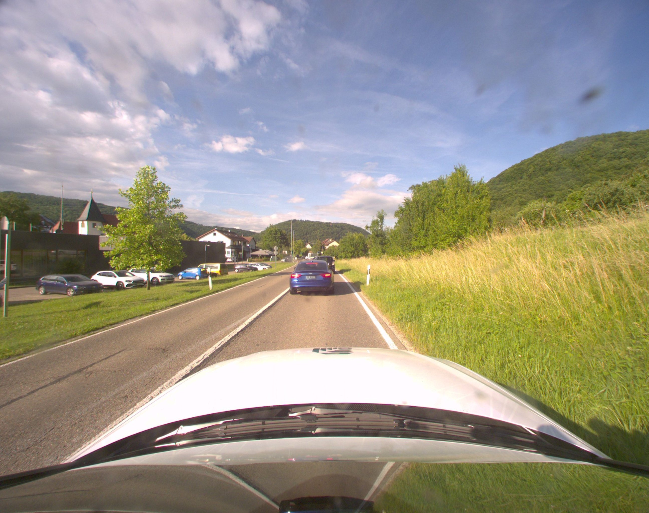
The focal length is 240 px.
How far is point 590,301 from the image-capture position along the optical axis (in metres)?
3.68

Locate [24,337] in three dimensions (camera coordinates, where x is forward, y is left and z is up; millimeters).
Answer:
(5781, 7256, -1931)

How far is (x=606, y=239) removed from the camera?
5619 millimetres

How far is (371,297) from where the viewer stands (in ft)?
27.5

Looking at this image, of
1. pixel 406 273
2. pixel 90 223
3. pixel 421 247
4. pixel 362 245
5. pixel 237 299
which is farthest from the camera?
pixel 90 223

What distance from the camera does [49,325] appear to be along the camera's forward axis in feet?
22.1

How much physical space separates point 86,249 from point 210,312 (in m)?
33.9

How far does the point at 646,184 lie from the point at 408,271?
31.7m

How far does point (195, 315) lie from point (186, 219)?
11.8 m

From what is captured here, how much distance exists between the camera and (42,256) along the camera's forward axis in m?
25.5

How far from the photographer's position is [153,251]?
15055 millimetres

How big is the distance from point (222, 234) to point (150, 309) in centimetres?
7641

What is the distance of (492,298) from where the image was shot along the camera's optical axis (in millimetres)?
5311

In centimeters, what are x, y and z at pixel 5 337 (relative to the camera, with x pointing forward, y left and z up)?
(581, 773, -195)

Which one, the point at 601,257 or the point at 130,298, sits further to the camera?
the point at 130,298

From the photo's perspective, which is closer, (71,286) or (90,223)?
(71,286)

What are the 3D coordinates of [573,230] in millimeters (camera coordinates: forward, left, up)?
(7455, -7513, 757)

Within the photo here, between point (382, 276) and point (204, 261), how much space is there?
44414 millimetres

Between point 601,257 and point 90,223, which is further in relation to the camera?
point 90,223

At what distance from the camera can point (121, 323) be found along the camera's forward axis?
585 centimetres

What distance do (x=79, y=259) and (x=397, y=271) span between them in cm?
3662

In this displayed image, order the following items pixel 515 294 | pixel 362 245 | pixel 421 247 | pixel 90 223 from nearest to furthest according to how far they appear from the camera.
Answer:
pixel 515 294
pixel 421 247
pixel 362 245
pixel 90 223

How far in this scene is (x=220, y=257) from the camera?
5363cm
